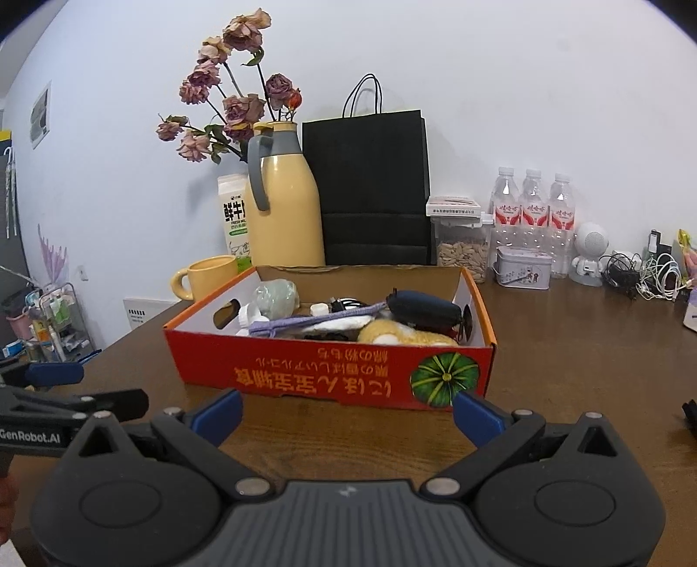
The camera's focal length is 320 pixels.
The spot at (217, 384) has a depth from the camera of 32.1 centimetres.
The distance between the lens and the spot at (171, 70) is 68.7 centimetres.
The camera depth at the spot at (150, 209) is 92.2 centimetres.
The z-distance from the camera to the spot at (99, 258) is 112.6 centimetres.
The spot at (226, 57) is at a depth of 47.2 centimetres.
The distance of the spot at (217, 384) from the spot at (99, 258) is about 131.5 centimetres.
From where the picture was taken, the spot at (616, 224) is about 53.1 centimetres away.
In this image, the depth of the spot at (550, 162) is roughly 53.7 centimetres.
